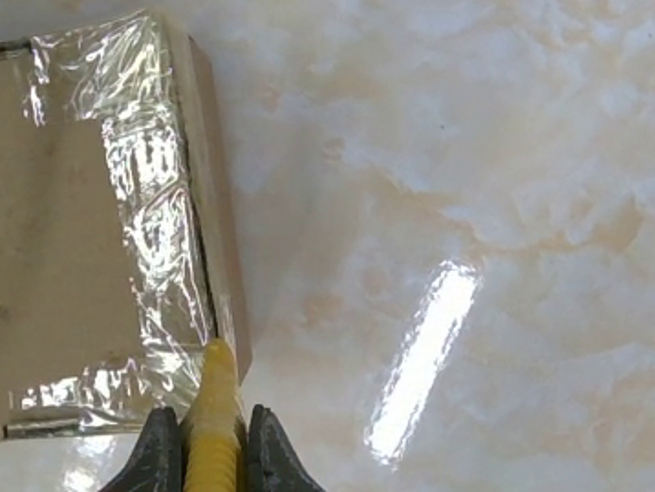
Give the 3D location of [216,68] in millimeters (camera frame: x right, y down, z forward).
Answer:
(-39, -61, 255)

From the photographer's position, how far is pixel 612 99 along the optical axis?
27.0 cm

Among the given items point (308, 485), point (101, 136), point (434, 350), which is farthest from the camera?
point (434, 350)

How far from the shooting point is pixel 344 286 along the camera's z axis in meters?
0.266

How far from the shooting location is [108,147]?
19.0 cm

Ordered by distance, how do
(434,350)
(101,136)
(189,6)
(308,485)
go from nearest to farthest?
(308,485) < (101,136) < (189,6) < (434,350)

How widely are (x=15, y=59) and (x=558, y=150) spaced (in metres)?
0.184

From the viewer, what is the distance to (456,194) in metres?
0.267

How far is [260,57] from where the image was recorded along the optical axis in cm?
25.6

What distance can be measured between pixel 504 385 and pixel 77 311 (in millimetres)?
162

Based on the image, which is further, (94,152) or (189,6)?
(189,6)

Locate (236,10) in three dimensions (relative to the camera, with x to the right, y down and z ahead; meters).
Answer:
(-0.032, -0.080, 0.254)

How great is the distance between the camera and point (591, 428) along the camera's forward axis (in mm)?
281

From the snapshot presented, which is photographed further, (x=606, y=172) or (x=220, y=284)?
(x=606, y=172)

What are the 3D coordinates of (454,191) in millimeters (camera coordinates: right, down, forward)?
(45, -19, 267)

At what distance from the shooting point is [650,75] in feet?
0.889

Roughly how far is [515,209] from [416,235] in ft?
0.119

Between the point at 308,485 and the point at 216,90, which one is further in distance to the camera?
the point at 216,90

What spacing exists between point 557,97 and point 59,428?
201 mm

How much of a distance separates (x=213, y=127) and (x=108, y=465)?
5.29 inches

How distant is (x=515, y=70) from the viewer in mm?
266

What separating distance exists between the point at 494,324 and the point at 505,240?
31mm

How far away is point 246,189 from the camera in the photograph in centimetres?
25.9
